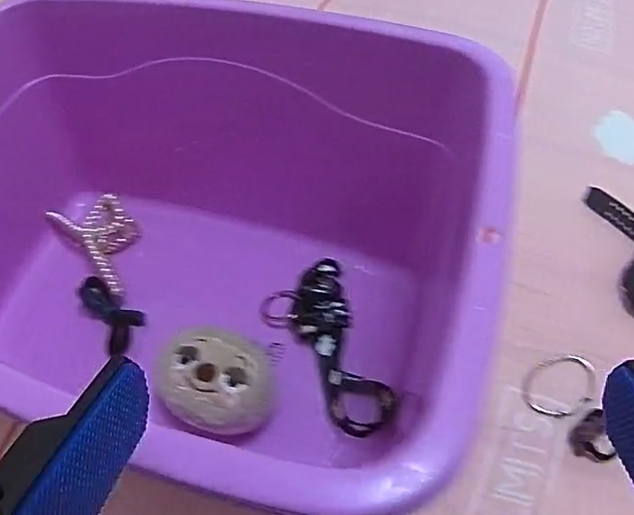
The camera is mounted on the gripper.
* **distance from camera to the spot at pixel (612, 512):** 30.4 cm
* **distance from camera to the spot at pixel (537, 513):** 31.0 cm
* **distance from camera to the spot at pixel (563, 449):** 33.4 cm
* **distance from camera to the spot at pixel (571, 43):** 59.1 cm
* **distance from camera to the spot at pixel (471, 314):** 18.8 cm
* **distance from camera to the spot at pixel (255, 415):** 32.9 cm
